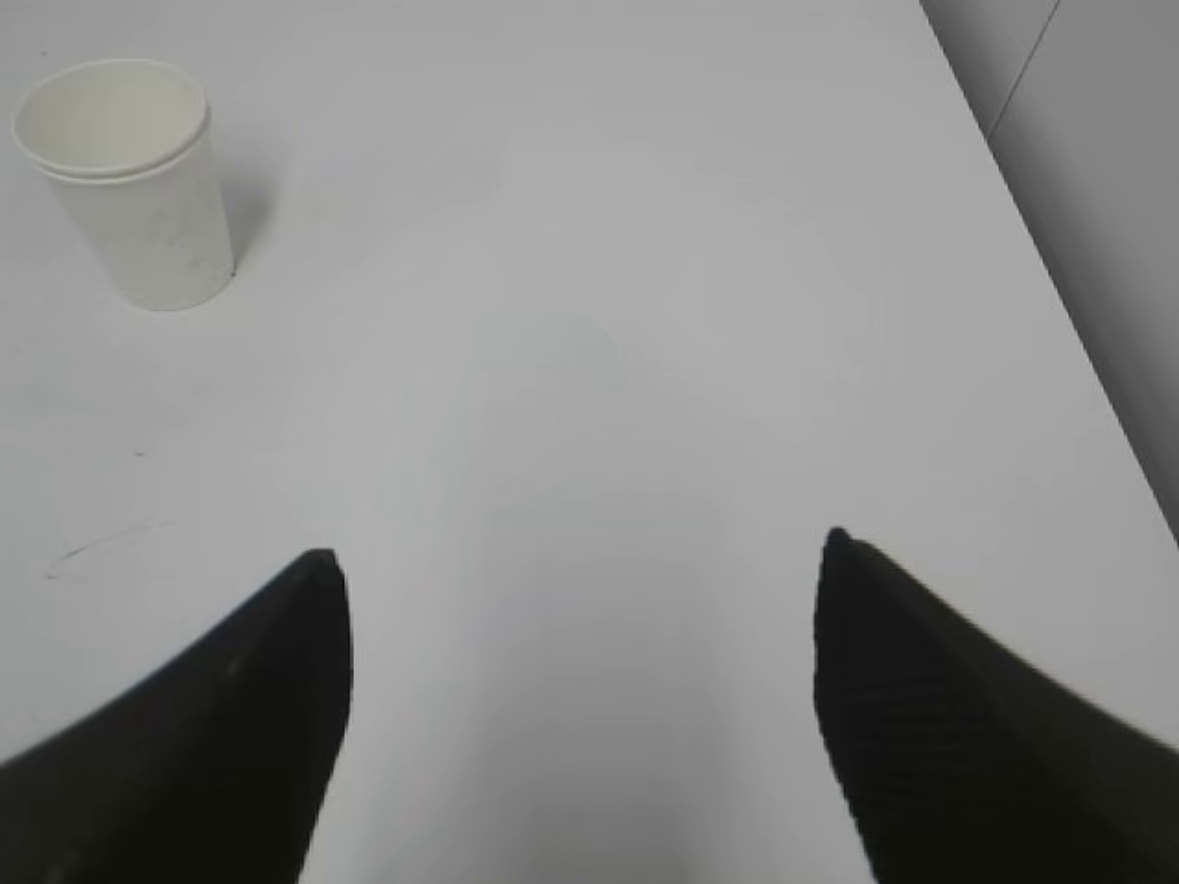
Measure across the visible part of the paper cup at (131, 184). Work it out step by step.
Actual size ≈ 6.3 cm
Edges: (76, 224), (209, 131)
Apparent size = sqrt((209 - 76)^2 + (224 - 131)^2) = 162 px
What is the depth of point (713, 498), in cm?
37.9
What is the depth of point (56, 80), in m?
0.38
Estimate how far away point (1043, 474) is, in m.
0.40
